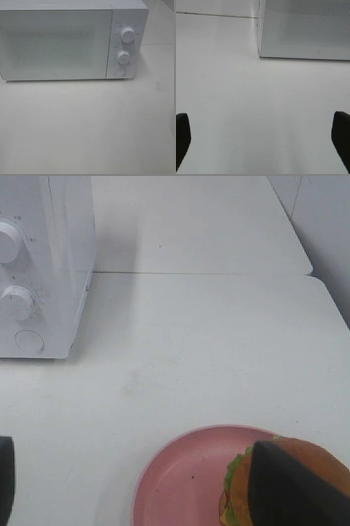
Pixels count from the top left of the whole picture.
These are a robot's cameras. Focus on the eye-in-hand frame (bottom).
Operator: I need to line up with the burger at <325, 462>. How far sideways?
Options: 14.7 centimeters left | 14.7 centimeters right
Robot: 14.7 centimeters right
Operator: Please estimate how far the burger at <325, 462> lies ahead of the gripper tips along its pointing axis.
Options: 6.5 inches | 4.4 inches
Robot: 6.5 inches
